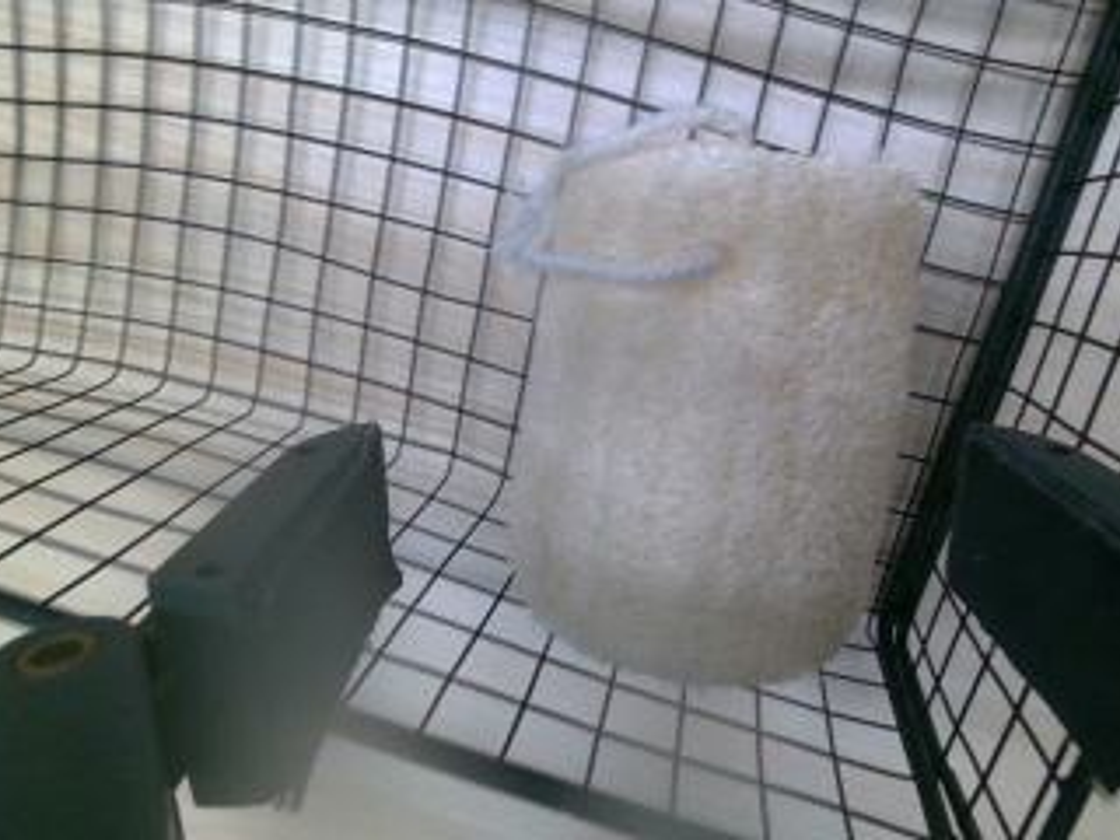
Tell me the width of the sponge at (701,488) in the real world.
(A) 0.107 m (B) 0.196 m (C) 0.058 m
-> C
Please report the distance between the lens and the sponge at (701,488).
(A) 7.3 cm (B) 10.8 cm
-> B
